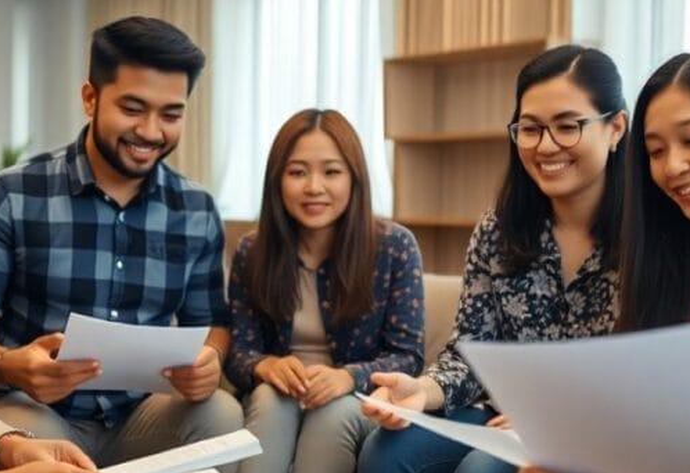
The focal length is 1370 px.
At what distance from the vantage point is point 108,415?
9.58 ft

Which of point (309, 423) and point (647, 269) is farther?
point (309, 423)

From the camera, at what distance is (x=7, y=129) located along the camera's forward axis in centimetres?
1054

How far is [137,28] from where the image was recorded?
113 inches

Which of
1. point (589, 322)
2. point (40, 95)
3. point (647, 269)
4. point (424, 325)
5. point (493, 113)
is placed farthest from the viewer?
point (40, 95)

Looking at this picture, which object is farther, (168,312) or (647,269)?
(168,312)

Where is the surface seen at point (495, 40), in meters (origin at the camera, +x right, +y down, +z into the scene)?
(0.69, -0.89, 6.30)

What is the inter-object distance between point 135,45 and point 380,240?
722mm

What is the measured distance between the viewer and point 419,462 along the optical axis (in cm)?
271

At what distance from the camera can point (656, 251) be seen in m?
2.22

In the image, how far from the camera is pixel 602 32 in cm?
582

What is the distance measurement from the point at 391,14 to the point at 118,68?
418cm

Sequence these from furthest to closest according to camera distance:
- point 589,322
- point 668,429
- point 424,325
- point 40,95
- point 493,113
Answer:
point 40,95, point 493,113, point 424,325, point 589,322, point 668,429

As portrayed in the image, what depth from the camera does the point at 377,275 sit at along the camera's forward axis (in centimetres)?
314

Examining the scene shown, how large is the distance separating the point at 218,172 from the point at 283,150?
528 centimetres

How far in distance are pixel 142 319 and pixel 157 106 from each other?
0.48 metres

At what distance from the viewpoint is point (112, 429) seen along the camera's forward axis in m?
2.93

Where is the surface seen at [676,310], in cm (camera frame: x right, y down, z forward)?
(52, 12, 217)

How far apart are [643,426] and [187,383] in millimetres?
1705

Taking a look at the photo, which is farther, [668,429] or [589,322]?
[589,322]

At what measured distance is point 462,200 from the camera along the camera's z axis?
261 inches

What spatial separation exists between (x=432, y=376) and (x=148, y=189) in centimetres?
78

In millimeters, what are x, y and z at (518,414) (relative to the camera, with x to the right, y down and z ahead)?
(154, 157, 1212)
